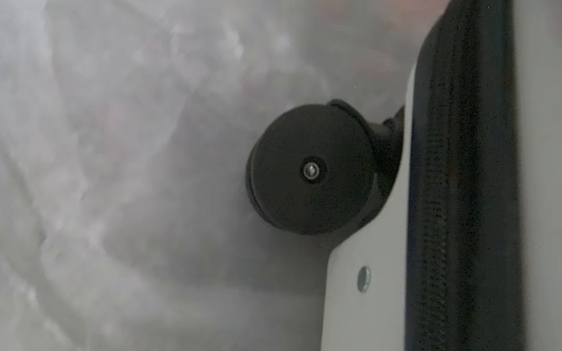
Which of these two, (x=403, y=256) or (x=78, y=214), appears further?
(x=78, y=214)

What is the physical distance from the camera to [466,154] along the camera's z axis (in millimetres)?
118

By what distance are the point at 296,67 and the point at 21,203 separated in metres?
0.18

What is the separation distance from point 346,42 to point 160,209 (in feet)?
0.55

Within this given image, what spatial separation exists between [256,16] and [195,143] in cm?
9.8

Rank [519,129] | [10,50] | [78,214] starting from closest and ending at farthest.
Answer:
1. [519,129]
2. [78,214]
3. [10,50]

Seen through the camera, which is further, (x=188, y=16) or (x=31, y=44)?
(x=188, y=16)

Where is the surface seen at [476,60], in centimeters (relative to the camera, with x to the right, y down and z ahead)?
(5.2, -2.8, 12.5)

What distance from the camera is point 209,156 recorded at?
9.30 inches

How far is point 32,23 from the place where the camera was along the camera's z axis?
0.24 metres

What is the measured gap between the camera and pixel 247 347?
20.2 cm

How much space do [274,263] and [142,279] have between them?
0.07 metres

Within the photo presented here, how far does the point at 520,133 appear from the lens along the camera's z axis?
0.11 metres

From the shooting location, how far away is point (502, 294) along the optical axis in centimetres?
9.9

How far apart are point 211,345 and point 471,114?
0.15m

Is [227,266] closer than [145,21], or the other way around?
[227,266]

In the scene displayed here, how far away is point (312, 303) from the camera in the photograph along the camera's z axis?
0.22 m

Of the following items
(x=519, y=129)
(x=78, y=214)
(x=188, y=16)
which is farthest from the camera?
(x=188, y=16)

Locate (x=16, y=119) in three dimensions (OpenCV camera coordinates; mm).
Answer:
(-152, -30, 216)

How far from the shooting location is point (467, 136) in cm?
11.9

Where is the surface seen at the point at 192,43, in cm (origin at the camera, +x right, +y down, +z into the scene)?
(-5.8, -7.7, 26.3)

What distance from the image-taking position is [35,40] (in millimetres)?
236
